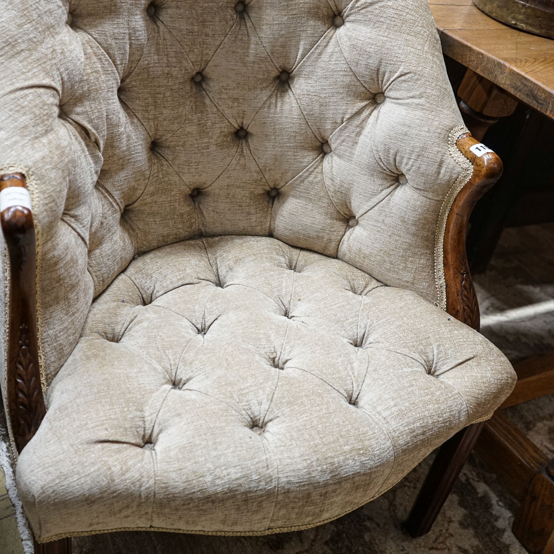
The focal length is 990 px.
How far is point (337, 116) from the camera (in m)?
1.332
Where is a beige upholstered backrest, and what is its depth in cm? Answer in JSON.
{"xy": [202, 71], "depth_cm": 130.3}
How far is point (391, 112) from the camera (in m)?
1.296
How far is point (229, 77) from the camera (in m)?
1.310
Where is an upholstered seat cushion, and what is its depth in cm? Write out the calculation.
Pixel: (248, 392)
Opposite edges: (25, 448), (490, 344)
Size in the image = sqrt((490 - 25)^2 + (448 - 344)^2) = 476 px
True size: about 55.6 cm
Distance from the camera = focal length * true size / size in the image = 990 * 55.6 / 476 = 115.6 cm
